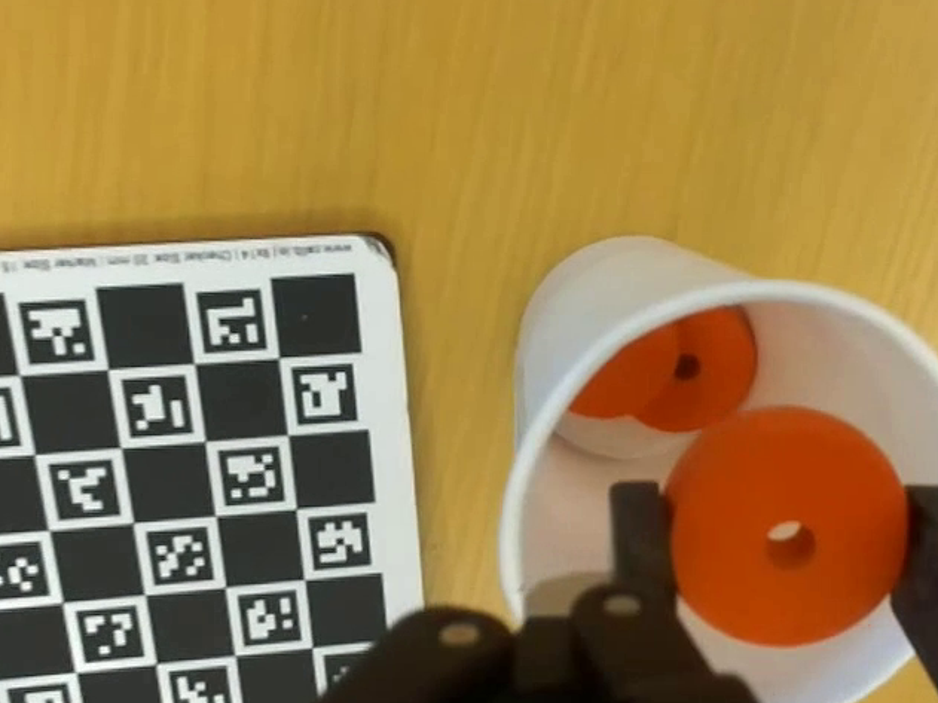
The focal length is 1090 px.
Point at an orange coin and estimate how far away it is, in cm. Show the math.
Position in the image: (760, 457)
Endpoints: (778, 408), (801, 646)
Size in pixels = √((801 - 778)² + (646 - 408)²) = 239 px
Actual size ≈ 3.7 cm
Distance = focal length × actual size / size in pixels = 1090 × 3.7 / 239 = 16.9 cm
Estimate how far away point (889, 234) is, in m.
0.292
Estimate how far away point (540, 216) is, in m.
0.275
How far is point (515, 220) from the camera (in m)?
0.274
